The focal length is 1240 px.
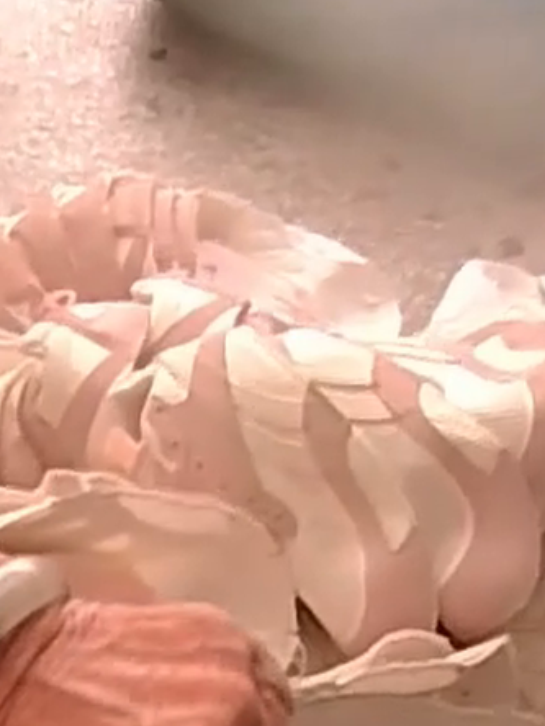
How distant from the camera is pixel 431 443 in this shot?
2.184 ft

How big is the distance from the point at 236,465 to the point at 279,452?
2.5 centimetres

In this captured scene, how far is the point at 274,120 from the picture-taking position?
131.6 cm

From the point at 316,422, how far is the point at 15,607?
0.398 metres

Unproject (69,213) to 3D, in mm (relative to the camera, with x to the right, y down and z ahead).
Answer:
(-163, -121, 992)

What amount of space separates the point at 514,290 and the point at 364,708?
61.1cm

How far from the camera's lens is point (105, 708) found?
10.62 inches

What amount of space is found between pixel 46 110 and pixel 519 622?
89.4cm

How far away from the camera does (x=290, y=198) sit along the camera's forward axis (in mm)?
1253

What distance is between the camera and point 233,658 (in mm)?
281

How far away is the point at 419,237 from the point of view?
3.967ft

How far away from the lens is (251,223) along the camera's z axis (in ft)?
3.547

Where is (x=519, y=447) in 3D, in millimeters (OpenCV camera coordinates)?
(127, 42, 640)

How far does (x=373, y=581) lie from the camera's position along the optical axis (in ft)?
2.119

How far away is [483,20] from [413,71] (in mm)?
102

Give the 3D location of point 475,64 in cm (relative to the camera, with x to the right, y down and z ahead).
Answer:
(23.5, -34.6, 140.0)

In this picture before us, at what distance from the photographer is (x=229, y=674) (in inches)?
10.87
